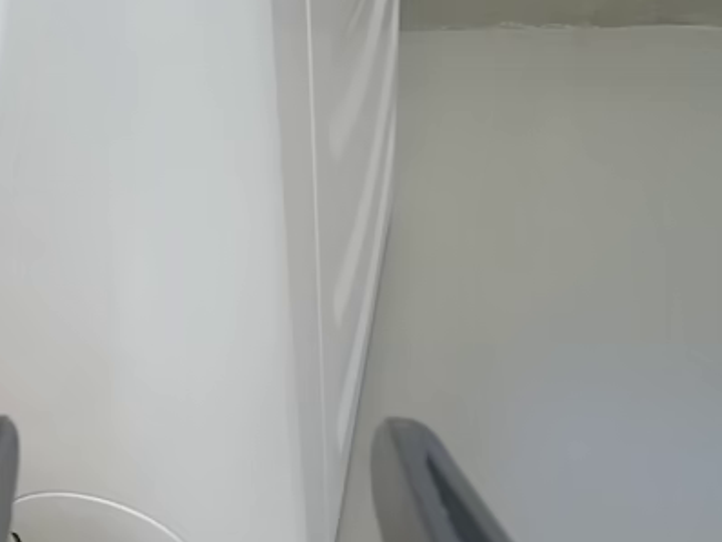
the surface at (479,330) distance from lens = 62 centimetres
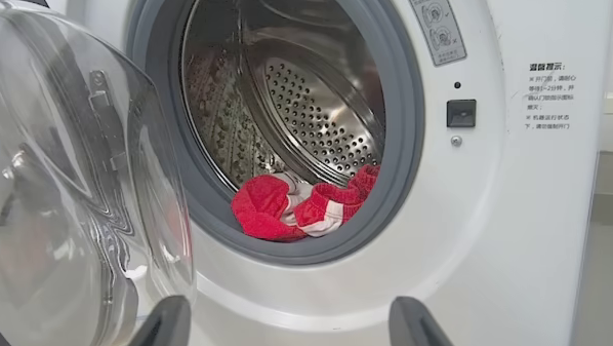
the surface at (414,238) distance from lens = 45 centimetres
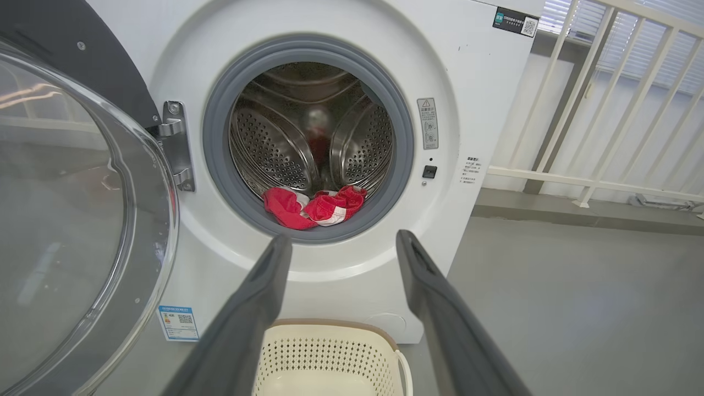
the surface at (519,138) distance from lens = 130 centimetres
